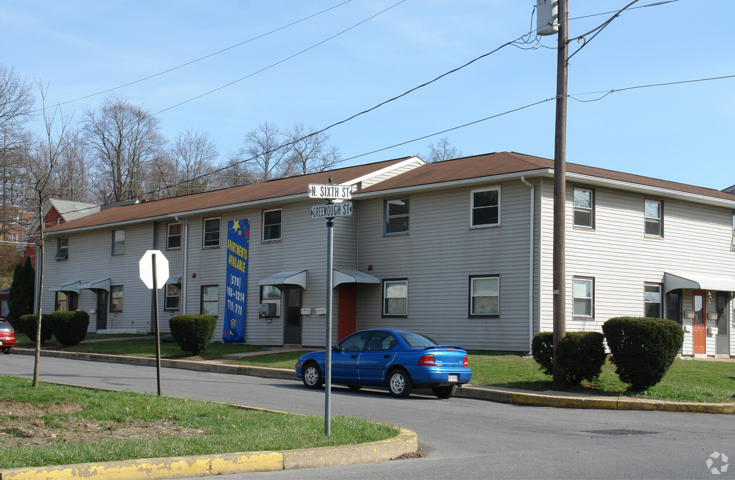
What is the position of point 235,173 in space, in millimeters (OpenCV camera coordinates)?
(-11098, -5611, 61656)

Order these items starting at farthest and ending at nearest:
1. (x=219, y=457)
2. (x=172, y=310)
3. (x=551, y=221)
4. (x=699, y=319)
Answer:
(x=172, y=310)
(x=699, y=319)
(x=551, y=221)
(x=219, y=457)

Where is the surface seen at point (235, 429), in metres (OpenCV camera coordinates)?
(-1.67, 2.40, 9.26)

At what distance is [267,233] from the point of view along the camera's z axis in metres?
27.8

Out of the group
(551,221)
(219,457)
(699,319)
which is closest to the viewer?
(219,457)

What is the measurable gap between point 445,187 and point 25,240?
132 feet

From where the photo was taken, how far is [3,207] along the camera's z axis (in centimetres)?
5319

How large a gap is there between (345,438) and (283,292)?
18499 millimetres

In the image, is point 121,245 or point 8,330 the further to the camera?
point 121,245

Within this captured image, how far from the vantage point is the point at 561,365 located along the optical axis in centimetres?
1537

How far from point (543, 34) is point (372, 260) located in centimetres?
1153

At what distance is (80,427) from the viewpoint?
945 cm

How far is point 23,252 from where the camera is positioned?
6222 centimetres

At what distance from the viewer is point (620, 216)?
2353cm

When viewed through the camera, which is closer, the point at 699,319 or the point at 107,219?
the point at 699,319

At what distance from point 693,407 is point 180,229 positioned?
23.5 m

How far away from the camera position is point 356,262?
26078mm

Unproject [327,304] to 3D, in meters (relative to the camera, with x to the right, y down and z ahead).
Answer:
(-0.47, 0.76, 8.63)

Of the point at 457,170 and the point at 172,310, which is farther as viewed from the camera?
the point at 172,310

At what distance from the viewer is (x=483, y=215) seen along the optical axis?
22.6 metres

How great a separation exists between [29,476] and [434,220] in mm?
18439

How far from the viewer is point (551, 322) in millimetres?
21297

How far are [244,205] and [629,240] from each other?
13.9 m
